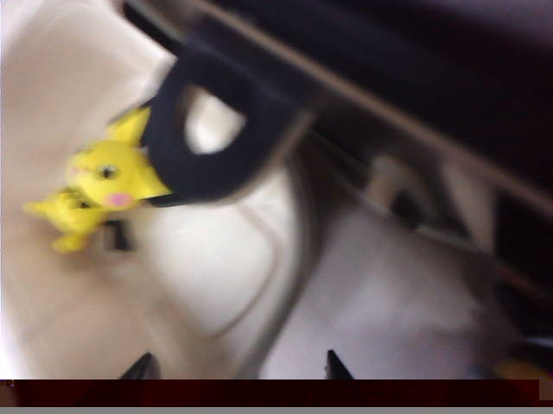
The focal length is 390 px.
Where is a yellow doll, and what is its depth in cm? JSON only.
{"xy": [110, 174], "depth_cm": 16.8}
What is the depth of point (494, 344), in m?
0.113
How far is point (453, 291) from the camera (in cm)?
12.1
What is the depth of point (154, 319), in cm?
16.7
